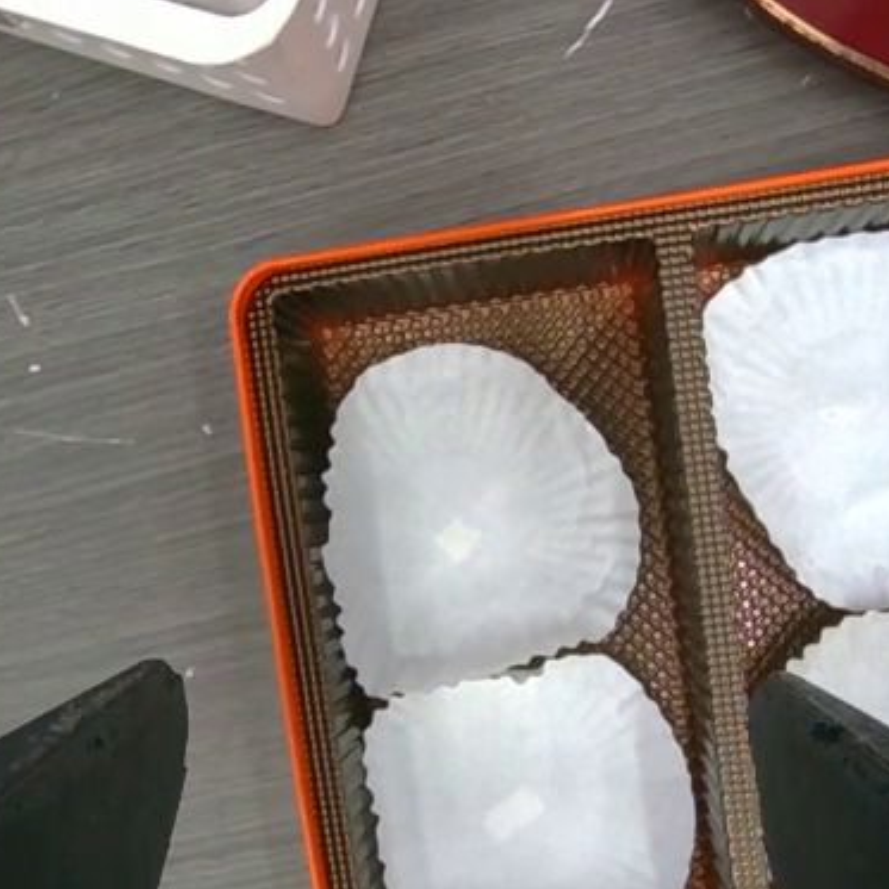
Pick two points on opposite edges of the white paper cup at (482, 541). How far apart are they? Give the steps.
Actual span ~ 9.1 cm
Endpoints: (441, 346), (509, 665)
Apparent span = sqrt((509 - 441)**2 + (665 - 346)**2) = 326 px
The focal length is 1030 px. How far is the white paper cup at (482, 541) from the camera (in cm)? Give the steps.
Depth = focal length * actual span / apparent span = 1030 * 9.1 / 326 = 28.8 cm
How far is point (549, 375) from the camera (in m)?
0.287
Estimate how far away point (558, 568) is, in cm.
29.1
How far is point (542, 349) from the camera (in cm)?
28.6
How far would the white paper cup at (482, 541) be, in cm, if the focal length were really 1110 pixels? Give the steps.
Depth = focal length * actual span / apparent span = 1110 * 9.1 / 326 = 31.0 cm
